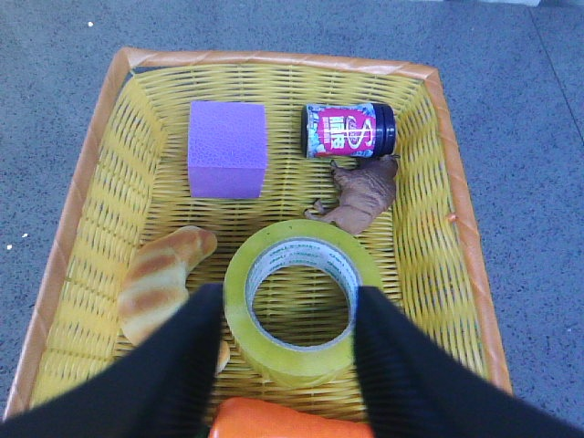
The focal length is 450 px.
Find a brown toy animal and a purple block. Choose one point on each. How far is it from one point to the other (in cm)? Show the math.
Brown toy animal: pixel (368, 186), depth: about 37.5 cm
Purple block: pixel (228, 132), depth: about 35.3 cm
Difference across the image: about 12.1 cm
Depth difference = 37.5 - 35.3 = 2.2 cm
Straight-line distance = sqrt(difference across the image^2 + depth difference^2) = sqrt(12.1^2 + 2.2^2) = 12.3 cm
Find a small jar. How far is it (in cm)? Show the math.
Location: (359, 130)
Edge pixels: (302, 130), (395, 130)
Size in pixels = 395 - 302 = 93 px
True size: about 8.1 cm
Depth = focal length * true size / size in pixels = 450 * 8.1 / 93 = 39.2 cm
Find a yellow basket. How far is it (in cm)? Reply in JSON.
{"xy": [129, 198], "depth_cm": 36.2}
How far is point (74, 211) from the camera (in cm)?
31.0
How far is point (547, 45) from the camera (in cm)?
52.5
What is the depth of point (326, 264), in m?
0.346
